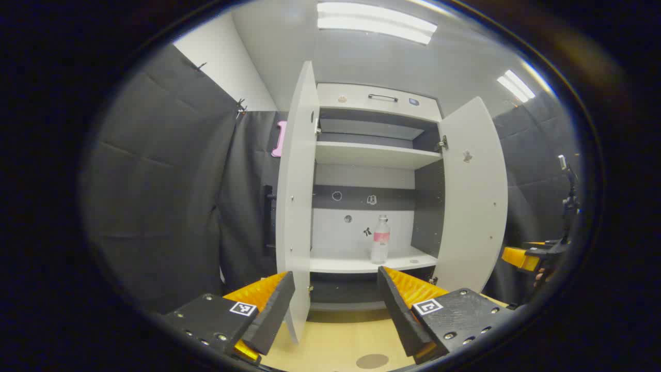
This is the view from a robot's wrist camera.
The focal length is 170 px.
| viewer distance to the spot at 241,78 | 57.6 in. |
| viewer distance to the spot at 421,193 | 27.6 in. |
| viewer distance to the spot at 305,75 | 11.8 in. |
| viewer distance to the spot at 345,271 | 18.7 in. |
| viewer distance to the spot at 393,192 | 30.4 in. |
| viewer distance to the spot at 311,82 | 14.1 in. |
